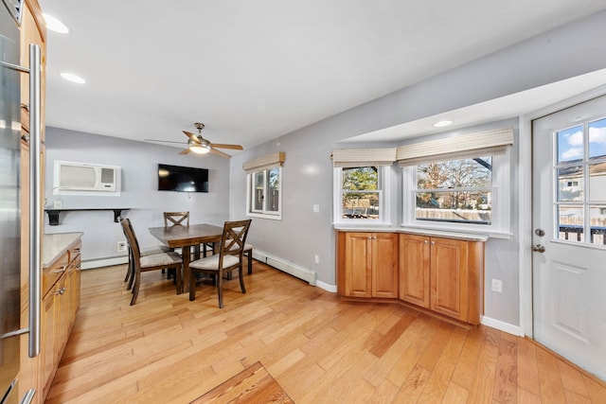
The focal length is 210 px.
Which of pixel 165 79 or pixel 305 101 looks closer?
pixel 165 79

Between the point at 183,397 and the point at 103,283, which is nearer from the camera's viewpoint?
the point at 183,397

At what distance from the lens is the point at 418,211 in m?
2.57

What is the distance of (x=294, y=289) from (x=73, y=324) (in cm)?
214

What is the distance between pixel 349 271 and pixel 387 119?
68.1 inches

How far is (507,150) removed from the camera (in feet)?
6.42

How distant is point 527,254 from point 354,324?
1660 millimetres

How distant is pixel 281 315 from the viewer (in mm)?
2213

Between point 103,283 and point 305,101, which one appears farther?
point 103,283

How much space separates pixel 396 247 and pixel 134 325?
2.76 meters

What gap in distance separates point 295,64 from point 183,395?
8.08 feet

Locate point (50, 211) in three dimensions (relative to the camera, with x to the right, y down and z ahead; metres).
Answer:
(-3.78, 0.14, 3.20)

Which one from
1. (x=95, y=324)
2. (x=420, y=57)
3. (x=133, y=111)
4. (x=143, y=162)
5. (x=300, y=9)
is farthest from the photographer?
(x=143, y=162)

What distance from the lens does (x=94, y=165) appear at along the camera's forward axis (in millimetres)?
3531

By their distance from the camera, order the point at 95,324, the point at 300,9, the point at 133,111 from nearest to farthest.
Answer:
the point at 300,9 < the point at 95,324 < the point at 133,111

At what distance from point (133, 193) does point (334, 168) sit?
3.70 m

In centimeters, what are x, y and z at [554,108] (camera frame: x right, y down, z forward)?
(196, -73, 167)

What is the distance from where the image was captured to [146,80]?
6.57 ft

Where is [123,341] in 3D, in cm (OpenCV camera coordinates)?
(-149, 116, 178)

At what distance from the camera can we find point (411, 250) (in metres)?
2.36

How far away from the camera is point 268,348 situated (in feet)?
5.66

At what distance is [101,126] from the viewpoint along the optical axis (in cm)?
323

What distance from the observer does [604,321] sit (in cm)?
145
